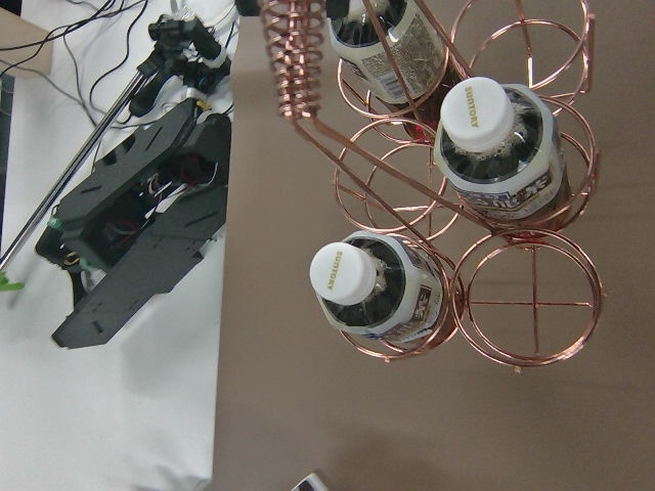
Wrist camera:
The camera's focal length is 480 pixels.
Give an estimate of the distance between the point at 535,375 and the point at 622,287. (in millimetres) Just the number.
121
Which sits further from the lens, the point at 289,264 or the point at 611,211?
point at 289,264
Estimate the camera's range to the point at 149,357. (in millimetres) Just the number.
896
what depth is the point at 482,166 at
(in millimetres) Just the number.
266
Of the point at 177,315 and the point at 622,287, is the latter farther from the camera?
No.
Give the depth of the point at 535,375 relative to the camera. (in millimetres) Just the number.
487
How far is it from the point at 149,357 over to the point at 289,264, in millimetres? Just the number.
430
